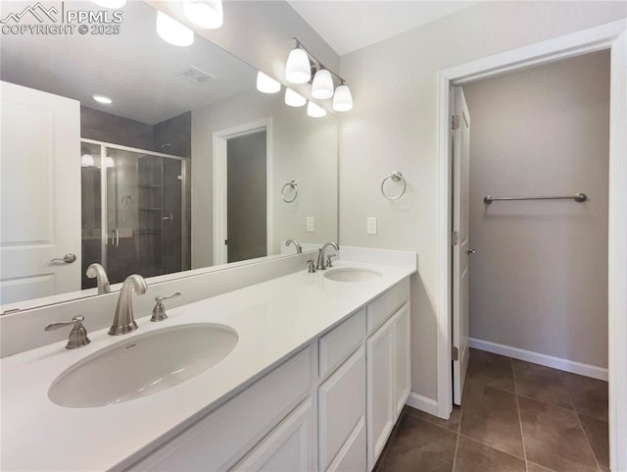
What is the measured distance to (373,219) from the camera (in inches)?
72.9

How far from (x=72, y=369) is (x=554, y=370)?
9.53 ft

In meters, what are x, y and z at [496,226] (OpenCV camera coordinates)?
(1.56, -0.08, 2.32)

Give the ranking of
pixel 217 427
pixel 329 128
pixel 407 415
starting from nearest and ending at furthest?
pixel 217 427
pixel 407 415
pixel 329 128

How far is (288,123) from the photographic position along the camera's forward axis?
168cm

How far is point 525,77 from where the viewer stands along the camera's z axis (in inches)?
84.4

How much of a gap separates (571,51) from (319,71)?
122 cm

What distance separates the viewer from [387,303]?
1.35 metres

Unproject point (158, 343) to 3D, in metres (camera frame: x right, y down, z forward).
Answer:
(-0.47, 0.33, 0.82)

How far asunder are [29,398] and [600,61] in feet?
10.7

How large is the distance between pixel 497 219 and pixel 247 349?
2402mm

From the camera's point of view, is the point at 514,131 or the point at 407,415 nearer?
the point at 407,415

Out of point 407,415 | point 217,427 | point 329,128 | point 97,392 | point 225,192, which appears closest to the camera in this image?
point 217,427

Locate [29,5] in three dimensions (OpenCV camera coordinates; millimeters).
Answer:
(-770, -625, 740)

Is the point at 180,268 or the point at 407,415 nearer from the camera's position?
the point at 180,268

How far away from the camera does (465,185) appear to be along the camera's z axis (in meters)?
1.91

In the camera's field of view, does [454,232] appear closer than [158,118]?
No

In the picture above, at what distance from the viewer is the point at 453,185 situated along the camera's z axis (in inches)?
64.6

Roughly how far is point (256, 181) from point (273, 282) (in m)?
0.57

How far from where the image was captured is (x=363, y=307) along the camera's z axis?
1106 mm

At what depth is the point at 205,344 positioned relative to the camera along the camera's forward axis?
2.92 ft

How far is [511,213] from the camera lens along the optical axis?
225 cm

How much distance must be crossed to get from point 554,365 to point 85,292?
118 inches
